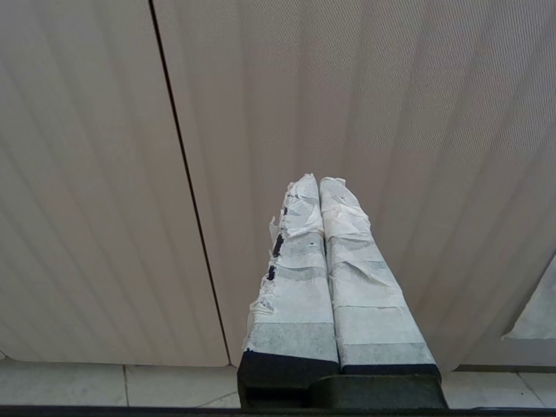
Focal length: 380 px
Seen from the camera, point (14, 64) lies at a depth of 31.5 centimeters.
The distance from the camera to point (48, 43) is 30.1 centimeters.
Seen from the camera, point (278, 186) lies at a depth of 38.5 centimeters.
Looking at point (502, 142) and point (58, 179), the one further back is point (58, 179).
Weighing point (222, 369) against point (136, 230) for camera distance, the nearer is point (136, 230).
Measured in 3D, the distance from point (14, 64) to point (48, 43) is 4.0 centimeters.
